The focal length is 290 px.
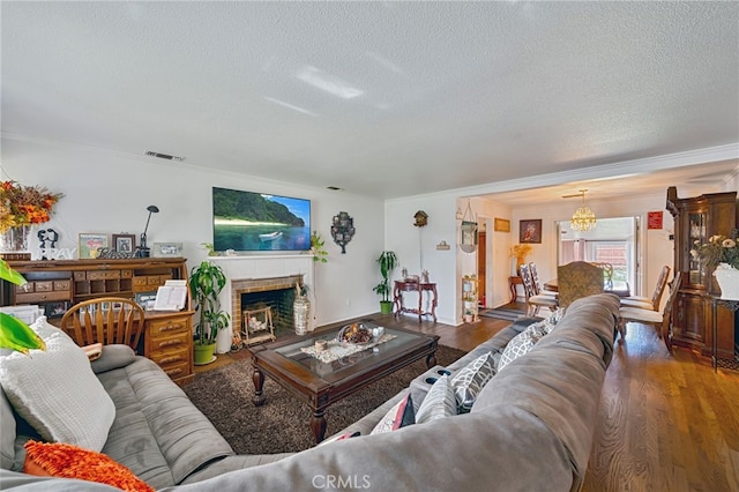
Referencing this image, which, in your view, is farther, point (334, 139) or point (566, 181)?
point (566, 181)

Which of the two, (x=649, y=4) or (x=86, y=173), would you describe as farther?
(x=86, y=173)

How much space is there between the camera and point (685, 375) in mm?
2844

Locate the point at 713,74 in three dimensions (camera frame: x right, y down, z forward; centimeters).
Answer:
(195, -97, 166)

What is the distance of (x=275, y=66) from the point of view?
157 cm

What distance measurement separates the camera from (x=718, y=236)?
313 cm

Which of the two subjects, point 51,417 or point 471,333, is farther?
point 471,333

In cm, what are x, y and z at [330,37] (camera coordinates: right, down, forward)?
(-18, -98, 137)

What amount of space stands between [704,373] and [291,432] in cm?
395

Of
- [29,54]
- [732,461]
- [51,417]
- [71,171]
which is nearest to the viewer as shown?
[51,417]

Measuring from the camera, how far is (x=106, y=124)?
2.30m

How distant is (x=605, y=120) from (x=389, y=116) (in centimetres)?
168

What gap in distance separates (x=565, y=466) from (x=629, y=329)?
17.4 ft

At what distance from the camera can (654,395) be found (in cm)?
249

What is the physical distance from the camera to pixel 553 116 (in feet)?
7.14

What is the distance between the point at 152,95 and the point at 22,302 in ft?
7.07

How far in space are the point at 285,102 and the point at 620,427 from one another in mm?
3249

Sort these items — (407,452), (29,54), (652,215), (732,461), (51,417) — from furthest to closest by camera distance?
(652,215)
(732,461)
(29,54)
(51,417)
(407,452)

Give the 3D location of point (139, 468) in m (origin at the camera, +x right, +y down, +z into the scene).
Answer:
(-0.88, 0.85, 1.12)

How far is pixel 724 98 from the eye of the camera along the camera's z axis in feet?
6.31

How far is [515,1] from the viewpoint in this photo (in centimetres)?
118

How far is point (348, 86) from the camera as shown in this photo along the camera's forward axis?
175 cm

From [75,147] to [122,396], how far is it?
253 cm
